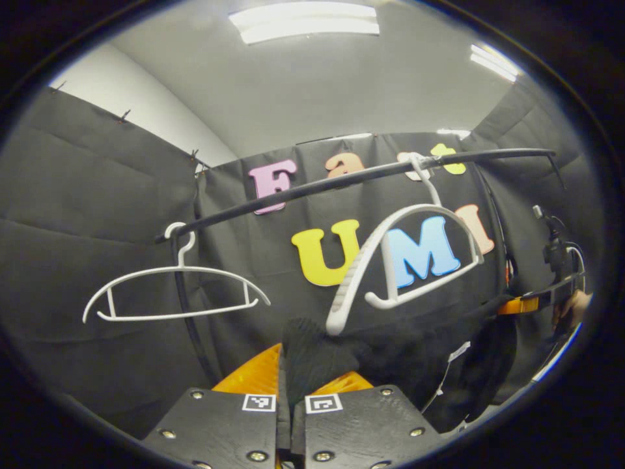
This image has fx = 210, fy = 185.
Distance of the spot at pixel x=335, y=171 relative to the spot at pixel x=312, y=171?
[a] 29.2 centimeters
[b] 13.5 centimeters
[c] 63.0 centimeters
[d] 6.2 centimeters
b
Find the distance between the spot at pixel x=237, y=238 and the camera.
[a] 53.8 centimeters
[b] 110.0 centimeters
b
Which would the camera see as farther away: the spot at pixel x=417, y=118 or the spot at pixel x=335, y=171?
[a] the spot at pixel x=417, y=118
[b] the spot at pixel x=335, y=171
a
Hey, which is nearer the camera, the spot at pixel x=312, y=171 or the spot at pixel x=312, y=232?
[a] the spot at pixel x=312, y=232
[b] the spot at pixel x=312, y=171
a
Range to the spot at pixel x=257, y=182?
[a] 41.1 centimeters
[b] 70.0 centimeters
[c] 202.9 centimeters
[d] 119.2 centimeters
d
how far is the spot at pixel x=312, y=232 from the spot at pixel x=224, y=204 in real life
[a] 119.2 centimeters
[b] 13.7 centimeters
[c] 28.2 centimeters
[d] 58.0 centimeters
d
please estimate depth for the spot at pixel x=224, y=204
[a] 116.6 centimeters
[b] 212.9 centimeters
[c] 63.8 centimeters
a
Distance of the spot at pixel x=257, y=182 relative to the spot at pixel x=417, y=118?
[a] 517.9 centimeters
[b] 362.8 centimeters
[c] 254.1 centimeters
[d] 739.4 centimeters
c
